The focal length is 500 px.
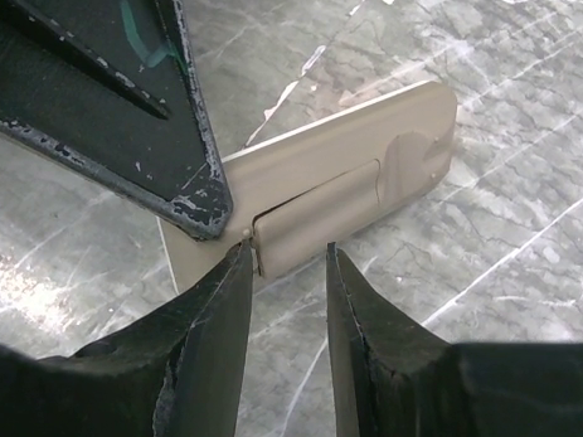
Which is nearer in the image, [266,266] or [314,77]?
[266,266]

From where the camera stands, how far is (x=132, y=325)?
0.091 m

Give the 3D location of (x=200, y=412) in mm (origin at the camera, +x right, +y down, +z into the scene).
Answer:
(-14, 30, 79)

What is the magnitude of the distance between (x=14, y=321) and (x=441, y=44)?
0.739 feet

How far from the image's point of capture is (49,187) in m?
0.199

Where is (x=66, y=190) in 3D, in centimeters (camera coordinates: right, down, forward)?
(-9.0, -1.1, 20.0)

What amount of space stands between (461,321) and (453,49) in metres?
0.133

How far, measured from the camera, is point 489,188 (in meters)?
0.240

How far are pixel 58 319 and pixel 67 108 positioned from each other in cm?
11.1

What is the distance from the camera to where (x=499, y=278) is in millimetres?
237

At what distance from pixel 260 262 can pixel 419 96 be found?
0.090m

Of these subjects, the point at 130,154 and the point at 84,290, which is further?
the point at 84,290

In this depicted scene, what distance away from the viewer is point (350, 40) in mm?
230

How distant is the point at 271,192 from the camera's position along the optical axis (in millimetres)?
154

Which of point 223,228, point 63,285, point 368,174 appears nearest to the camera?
point 223,228

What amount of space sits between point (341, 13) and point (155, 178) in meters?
0.145

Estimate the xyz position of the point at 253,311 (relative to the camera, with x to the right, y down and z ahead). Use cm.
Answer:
(-1.6, 3.9, 21.2)

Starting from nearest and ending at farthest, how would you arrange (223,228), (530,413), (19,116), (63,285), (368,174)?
(530,413), (19,116), (223,228), (368,174), (63,285)

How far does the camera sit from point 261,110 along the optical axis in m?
0.219

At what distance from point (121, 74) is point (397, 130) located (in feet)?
0.330

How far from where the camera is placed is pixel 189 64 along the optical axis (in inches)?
5.10

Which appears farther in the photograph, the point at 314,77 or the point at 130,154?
the point at 314,77

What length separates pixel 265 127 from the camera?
0.718ft
